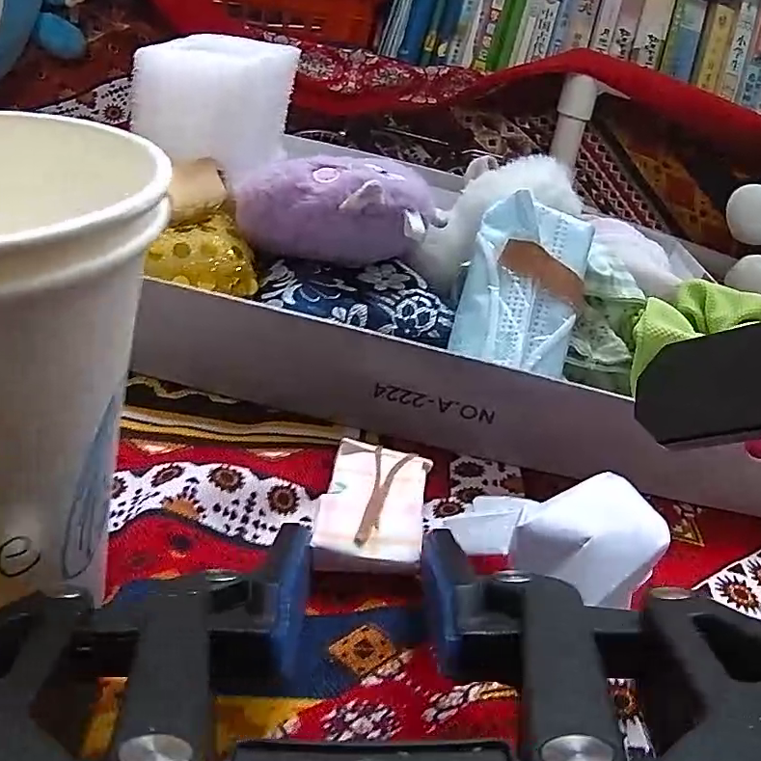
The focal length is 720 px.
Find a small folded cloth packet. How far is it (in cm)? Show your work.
Pixel: (376, 506)
Edge pixels: (321, 504), (422, 508)
Size in the image = sqrt((422 - 321)**2 + (508 - 504)**2) = 101 px
Actual size ~ 2.5 cm
Distance = focal length * actual size / size in the image = 720 * 2.5 / 101 = 17.8 cm
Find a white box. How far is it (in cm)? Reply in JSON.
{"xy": [338, 371], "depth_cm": 21.3}
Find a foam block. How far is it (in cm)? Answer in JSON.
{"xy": [212, 92], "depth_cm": 24.3}
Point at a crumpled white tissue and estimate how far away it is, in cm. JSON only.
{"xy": [579, 535], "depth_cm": 15.5}
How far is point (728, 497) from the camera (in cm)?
22.2
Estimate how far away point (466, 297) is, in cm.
24.5
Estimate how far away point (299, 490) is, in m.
0.19
